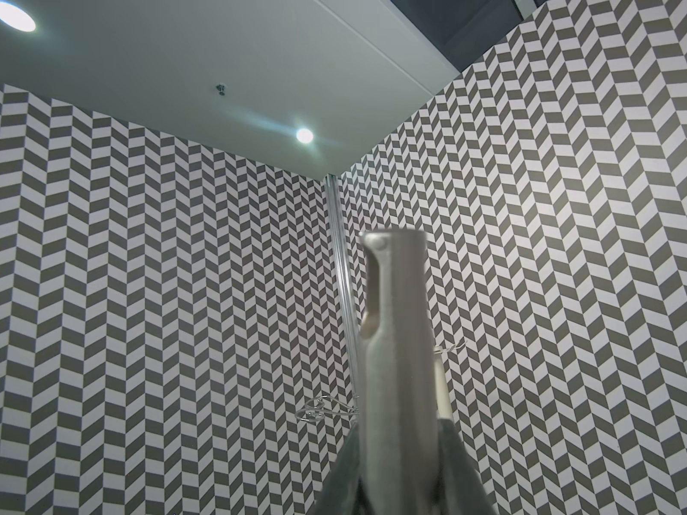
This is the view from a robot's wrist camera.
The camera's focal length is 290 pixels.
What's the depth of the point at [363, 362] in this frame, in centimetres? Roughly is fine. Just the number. 7
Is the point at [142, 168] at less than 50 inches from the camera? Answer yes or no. yes
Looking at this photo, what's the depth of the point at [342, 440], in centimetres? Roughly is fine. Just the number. 72
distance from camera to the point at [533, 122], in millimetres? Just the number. 473
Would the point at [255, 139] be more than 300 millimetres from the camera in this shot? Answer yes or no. yes
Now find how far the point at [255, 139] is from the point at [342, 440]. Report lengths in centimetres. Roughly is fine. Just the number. 72
